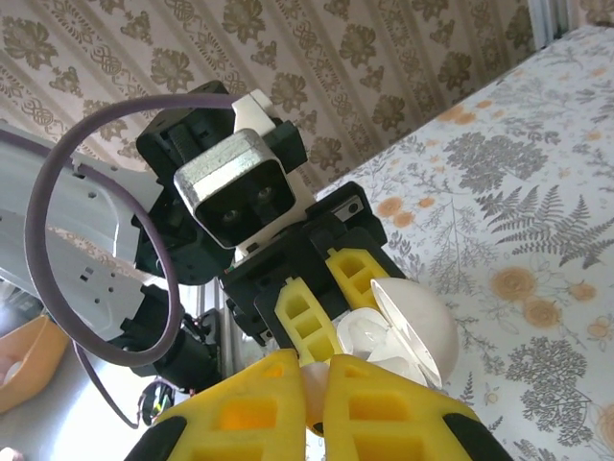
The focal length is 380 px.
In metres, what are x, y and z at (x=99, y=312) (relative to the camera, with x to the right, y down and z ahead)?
(-0.218, 0.085, 0.384)

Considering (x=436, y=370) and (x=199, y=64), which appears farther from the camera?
(x=199, y=64)

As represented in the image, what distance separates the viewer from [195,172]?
0.152 metres

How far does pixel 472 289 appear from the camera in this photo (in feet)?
1.282

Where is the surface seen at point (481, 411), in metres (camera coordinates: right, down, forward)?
(0.144, 0.152, 0.311)

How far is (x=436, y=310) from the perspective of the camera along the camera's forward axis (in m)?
0.127

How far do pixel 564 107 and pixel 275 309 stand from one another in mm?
531

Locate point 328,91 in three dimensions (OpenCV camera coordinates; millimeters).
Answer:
(34, -248, 670)

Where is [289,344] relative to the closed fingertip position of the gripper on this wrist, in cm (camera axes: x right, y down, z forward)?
(-1.0, 1.5, 7.2)

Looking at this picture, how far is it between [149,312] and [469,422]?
1.402ft

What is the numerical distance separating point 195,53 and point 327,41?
217 mm

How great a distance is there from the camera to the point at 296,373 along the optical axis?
80 mm

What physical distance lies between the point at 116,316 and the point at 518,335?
39.7 centimetres

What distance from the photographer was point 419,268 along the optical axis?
0.445 meters

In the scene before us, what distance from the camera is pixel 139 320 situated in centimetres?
41.7

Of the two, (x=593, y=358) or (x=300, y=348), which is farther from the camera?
(x=593, y=358)

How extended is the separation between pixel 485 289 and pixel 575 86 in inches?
13.86

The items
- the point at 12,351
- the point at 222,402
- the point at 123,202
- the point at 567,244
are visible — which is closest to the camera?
the point at 222,402

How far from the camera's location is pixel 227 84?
2.059 ft

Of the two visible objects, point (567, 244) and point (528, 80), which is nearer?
point (567, 244)

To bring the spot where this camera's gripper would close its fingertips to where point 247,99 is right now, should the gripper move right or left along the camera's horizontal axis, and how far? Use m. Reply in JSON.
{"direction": "left", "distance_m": 0.032}

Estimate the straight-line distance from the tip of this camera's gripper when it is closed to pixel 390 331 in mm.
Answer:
59

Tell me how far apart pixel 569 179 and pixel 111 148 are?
67.5cm

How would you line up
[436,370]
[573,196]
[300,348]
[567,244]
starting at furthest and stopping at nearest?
[573,196] > [567,244] > [300,348] > [436,370]

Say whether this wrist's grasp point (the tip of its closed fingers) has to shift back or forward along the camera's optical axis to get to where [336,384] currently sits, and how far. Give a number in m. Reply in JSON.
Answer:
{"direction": "back", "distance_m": 0.019}

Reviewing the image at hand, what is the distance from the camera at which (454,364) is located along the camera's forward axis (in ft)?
0.403

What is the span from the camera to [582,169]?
42.1 centimetres
